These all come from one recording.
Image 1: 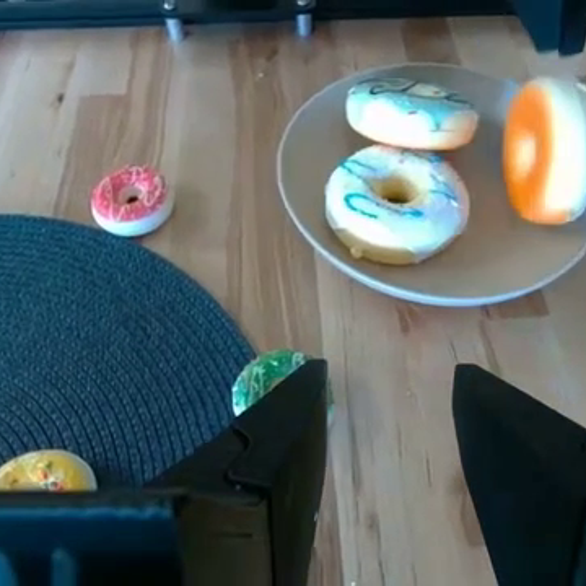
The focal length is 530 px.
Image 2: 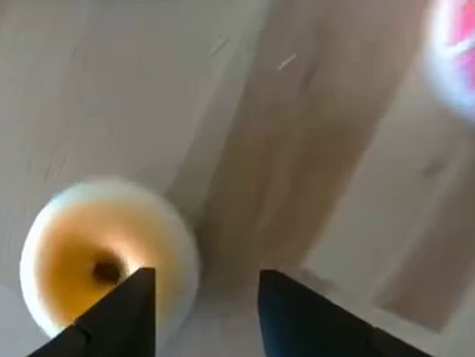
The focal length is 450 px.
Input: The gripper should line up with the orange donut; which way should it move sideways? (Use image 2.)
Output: left
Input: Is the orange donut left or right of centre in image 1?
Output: right
